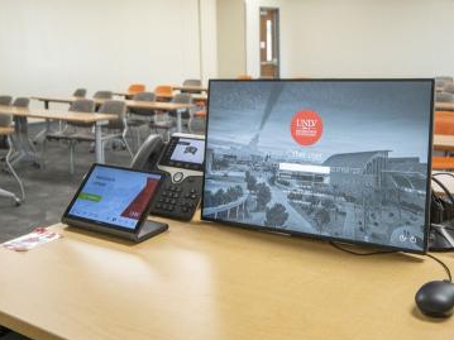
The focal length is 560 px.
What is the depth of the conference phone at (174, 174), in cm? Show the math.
Edges: (171, 133), (171, 219)
Physical span across the view ≈ 25.1 cm
Span in pixels = 219 - 133 = 86 px
Distance from the camera = focal length × physical span / span in pixels = 560 × 25.1 / 86 = 163.4 cm
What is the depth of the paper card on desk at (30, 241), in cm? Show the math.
Edges: (9, 250), (58, 230)
Physical span across the view ≈ 14.0 cm
Span in pixels = √((58 - 9)² + (250 - 230)²) = 53 px
Distance from the camera = focal length × physical span / span in pixels = 560 × 14.0 / 53 = 147.9 cm
